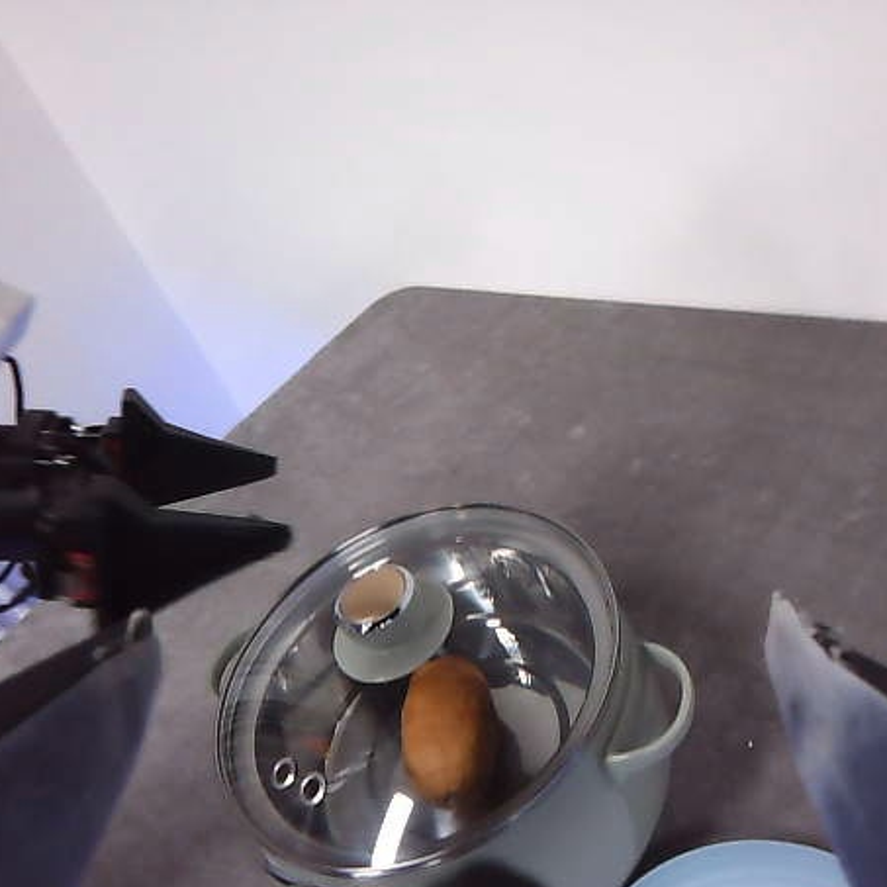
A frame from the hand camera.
**Euclidean distance, fingertips → the potato at (447, 727)?
1: 20.2 cm 2: 37.1 cm 3: 68.0 cm**
2

